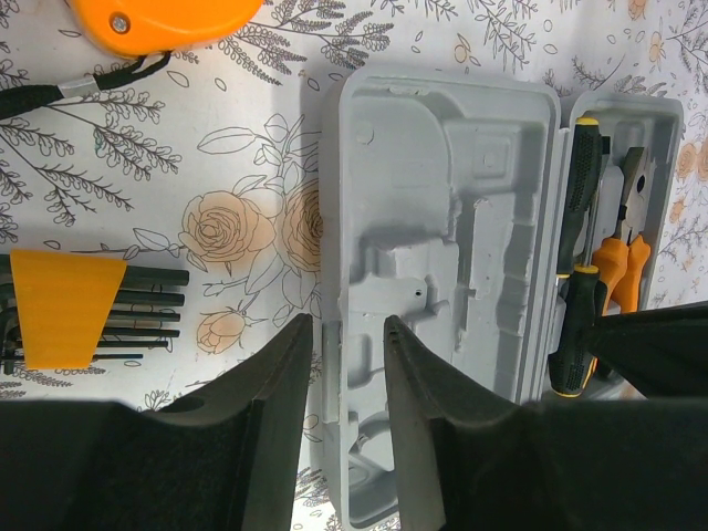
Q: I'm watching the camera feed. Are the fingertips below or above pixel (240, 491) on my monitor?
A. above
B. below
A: A
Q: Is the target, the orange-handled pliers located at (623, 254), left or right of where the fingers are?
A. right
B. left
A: A
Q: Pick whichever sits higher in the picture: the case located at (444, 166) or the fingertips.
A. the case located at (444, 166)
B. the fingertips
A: A
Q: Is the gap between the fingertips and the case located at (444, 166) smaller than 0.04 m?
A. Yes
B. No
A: B
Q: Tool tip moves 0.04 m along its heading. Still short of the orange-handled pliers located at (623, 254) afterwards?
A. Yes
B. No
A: A
